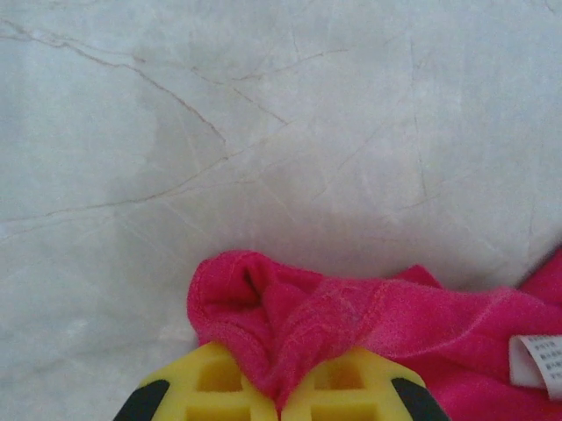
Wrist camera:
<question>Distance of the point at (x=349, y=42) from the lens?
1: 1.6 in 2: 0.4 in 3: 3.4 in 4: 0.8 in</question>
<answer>3</answer>
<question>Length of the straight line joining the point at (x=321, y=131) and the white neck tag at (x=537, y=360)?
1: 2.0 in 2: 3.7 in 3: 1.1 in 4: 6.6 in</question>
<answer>2</answer>
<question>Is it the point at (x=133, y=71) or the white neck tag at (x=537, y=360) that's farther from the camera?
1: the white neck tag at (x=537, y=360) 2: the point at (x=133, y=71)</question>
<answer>1</answer>
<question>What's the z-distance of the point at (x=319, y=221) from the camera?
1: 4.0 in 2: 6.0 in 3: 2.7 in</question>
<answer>1</answer>
